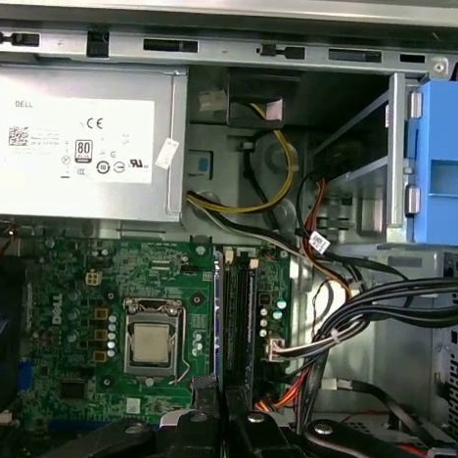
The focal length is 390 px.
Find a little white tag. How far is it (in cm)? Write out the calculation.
Position in the image: (167, 154)
Edges: (160, 168), (173, 139)
Size in the image = √((173 − 160)² + (168 − 139)²) = 32 px
Actual size ≈ 1.6 cm
Distance = focal length × actual size / size in the image = 390 × 1.6 / 32 = 19.5 cm
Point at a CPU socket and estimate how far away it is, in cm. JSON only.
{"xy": [151, 347], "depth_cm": 33.0}
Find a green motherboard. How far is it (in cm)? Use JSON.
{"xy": [80, 294], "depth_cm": 33.6}
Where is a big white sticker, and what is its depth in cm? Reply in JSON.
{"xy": [70, 137], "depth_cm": 19.9}
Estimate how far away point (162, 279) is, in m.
0.338
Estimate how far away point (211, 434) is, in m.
0.102
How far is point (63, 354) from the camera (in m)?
0.335
